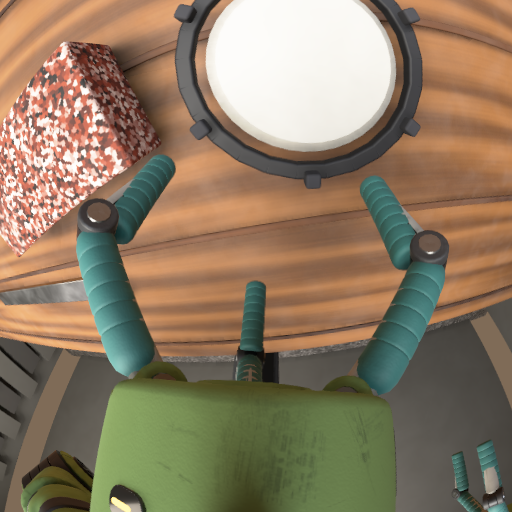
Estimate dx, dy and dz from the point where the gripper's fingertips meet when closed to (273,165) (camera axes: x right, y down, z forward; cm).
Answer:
(0.7, -3.8, 2.1)

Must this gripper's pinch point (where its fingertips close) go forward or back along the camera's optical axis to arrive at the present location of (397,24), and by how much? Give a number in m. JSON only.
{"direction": "back", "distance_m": 0.044}

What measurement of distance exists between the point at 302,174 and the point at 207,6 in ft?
0.408

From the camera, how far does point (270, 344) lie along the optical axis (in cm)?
35.6

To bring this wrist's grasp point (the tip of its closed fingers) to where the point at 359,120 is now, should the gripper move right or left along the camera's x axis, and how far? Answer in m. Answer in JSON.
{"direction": "right", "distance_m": 0.060}

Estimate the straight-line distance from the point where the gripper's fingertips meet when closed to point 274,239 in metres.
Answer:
0.118

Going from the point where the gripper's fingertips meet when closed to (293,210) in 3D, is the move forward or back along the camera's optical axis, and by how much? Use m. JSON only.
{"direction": "forward", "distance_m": 0.097}

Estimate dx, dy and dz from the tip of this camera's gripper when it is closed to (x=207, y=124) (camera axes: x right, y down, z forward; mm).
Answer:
(-33, -59, 2)

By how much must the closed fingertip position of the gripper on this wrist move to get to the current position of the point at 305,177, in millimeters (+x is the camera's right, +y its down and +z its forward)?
(27, -30, 18)

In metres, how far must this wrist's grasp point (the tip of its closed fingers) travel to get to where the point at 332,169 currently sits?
0.062

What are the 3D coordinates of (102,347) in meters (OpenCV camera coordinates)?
(-0.309, 0.184, 0.410)

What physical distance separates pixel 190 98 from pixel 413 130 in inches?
5.43

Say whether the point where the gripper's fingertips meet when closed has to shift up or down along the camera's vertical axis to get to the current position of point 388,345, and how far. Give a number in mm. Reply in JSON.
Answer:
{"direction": "down", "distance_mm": 42}

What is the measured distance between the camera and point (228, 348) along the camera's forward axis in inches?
14.48

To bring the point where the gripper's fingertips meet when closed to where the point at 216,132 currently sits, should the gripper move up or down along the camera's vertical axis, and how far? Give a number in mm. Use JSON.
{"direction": "up", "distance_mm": 56}

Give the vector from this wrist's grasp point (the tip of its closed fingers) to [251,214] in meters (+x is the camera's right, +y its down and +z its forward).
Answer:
(-0.008, -0.020, 0.101)

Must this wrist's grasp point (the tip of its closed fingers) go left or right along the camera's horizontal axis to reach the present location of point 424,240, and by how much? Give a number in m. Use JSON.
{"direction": "right", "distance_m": 0.050}

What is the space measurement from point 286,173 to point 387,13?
13.2cm

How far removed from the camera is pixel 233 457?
0.028 meters

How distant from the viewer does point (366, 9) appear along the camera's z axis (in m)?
0.084
